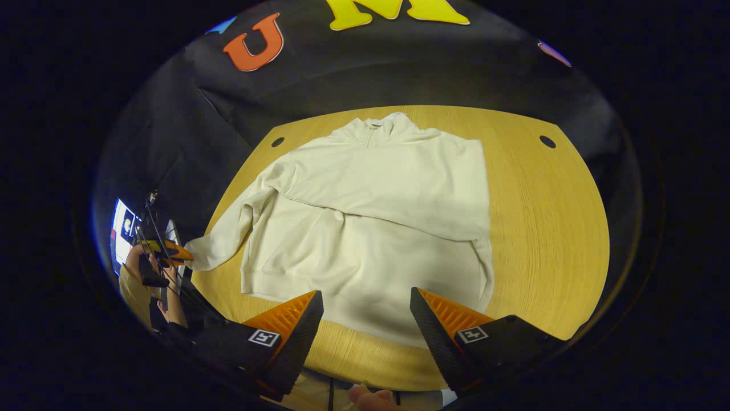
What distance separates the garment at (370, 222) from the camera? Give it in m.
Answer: Close to 0.275 meters.
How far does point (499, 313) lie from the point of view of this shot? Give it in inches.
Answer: Roughly 6.5 inches.
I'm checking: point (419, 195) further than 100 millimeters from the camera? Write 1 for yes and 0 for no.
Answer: 1
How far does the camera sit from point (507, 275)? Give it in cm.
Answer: That's 19.1 centimeters.
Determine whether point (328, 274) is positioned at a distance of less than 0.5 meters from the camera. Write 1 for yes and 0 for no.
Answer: 1
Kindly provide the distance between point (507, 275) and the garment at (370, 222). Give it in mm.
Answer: It's about 232 millimeters.
